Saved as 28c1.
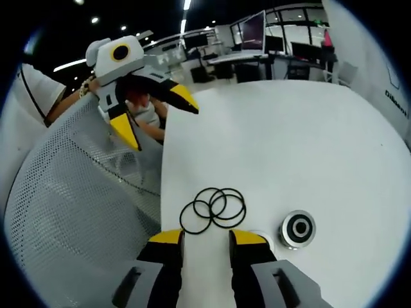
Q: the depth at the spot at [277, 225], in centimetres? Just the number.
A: 12.7
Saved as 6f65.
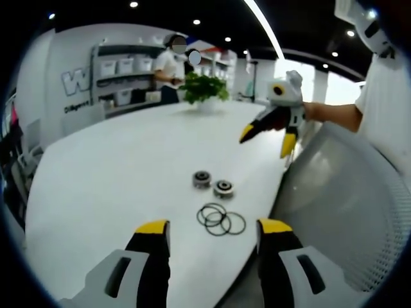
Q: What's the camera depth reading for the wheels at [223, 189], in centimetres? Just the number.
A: 25.8
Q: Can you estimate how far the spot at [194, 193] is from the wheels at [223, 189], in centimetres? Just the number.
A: 5.9
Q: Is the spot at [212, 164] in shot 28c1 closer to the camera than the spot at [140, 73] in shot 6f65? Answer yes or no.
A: Yes.
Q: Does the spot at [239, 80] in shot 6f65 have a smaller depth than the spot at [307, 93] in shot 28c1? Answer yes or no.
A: No.
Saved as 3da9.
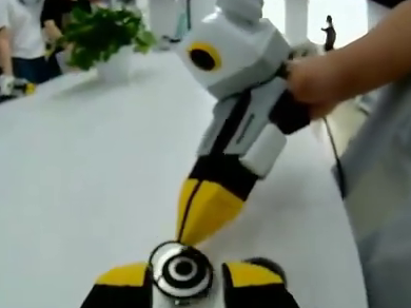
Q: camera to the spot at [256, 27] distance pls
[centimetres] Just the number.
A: 14.6
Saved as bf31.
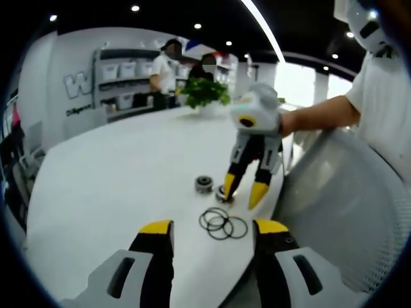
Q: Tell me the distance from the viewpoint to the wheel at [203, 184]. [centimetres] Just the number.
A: 28.5
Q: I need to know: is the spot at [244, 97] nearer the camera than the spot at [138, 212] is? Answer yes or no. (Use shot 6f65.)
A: No.
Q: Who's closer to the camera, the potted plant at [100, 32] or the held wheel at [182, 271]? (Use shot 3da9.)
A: held wheel
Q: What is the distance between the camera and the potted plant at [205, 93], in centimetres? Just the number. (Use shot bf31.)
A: 83.6
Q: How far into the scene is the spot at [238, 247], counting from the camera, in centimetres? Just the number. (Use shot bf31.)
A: 17.5
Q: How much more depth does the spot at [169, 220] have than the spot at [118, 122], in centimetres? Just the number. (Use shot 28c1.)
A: 4.1
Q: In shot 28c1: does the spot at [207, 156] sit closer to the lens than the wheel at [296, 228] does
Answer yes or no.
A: No.
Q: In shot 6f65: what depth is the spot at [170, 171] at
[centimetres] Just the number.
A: 32.8
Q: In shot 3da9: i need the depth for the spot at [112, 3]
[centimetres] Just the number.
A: 266.1
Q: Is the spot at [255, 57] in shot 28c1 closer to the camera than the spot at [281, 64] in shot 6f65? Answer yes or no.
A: Yes.
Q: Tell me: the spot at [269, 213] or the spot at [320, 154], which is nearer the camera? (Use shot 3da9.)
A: spot at [269, 213]
